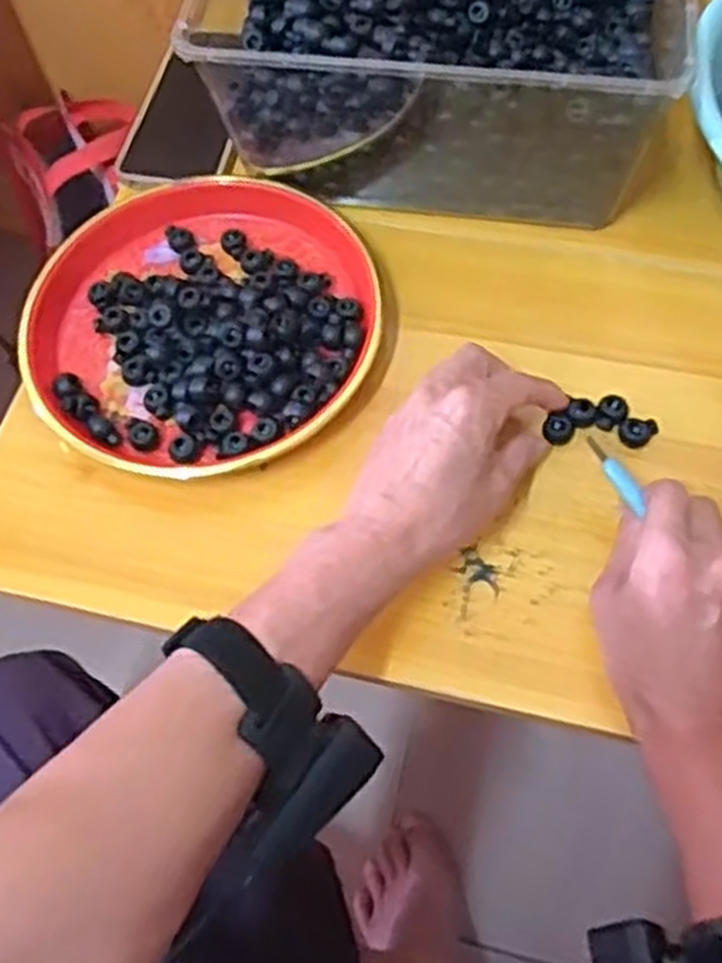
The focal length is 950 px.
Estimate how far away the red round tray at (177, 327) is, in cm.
61.5
